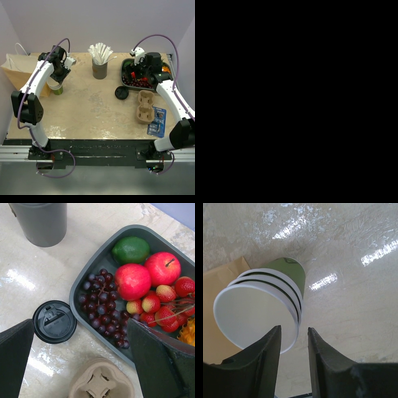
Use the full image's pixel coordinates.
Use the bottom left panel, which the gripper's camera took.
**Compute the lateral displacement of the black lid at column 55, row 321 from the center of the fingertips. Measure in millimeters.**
55 millimeters left

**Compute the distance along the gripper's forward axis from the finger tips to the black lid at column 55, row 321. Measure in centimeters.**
About 10.9 centimeters

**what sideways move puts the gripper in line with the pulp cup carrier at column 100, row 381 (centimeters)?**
4.1 centimeters right

